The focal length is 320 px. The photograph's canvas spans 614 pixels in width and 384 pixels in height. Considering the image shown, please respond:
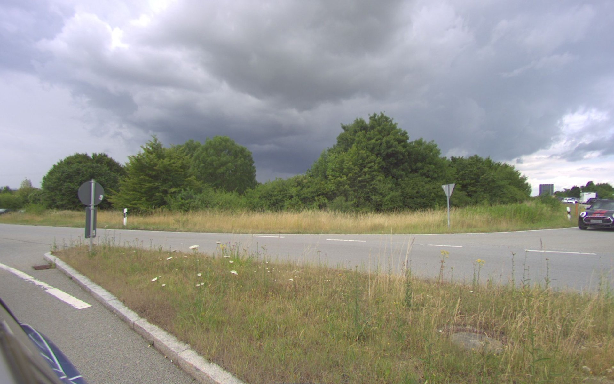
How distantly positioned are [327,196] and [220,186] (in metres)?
11.4

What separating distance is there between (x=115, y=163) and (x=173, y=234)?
4077cm

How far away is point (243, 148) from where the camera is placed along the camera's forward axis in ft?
111

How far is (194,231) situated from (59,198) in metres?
30.1

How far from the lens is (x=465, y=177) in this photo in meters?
34.5

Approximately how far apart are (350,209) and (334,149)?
10.8 m

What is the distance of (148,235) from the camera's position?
13573 millimetres

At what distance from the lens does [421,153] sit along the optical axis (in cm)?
3055

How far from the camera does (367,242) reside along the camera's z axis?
10942 mm

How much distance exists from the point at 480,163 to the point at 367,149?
47.6 ft

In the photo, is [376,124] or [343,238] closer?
[343,238]

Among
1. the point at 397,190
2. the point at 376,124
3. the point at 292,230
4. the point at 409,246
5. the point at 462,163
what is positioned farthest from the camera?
the point at 462,163

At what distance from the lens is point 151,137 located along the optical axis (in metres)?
26.3

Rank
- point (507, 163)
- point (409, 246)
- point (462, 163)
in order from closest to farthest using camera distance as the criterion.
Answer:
point (409, 246), point (462, 163), point (507, 163)

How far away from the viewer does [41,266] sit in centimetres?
661

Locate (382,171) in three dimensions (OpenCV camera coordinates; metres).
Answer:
(7.33, -1.71, 29.19)

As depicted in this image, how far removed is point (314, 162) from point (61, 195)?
29.0m

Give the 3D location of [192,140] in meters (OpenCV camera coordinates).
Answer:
(-13.70, -6.10, 39.64)

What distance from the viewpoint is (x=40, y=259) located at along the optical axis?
7.45 m

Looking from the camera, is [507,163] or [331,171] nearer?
[331,171]

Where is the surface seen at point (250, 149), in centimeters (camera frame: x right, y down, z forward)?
(-543, -419, 3358)

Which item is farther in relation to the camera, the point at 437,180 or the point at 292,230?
the point at 437,180

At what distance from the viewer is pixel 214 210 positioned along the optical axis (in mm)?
24965
